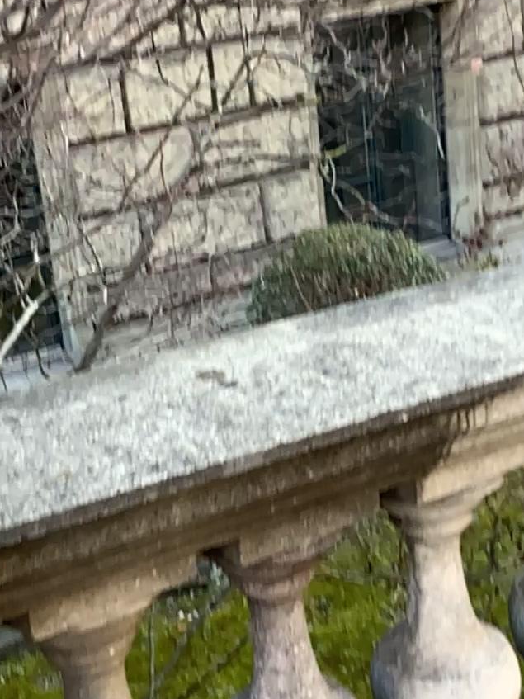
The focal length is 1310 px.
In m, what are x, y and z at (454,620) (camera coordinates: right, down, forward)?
(0.26, 0.36, 1.79)

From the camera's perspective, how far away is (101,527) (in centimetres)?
133

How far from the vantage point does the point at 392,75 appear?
2363mm

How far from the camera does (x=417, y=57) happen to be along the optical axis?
2344mm

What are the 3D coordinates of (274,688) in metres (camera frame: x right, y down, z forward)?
(0.02, 0.43, 1.69)

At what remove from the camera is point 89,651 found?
146 centimetres

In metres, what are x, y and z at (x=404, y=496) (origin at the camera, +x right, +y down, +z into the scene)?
(0.17, 0.18, 1.61)

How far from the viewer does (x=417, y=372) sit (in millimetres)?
1494

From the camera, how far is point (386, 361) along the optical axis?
5.00 feet

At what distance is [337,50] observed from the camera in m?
2.33

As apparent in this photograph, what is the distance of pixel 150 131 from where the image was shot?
176 centimetres

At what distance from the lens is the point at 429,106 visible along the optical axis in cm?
238
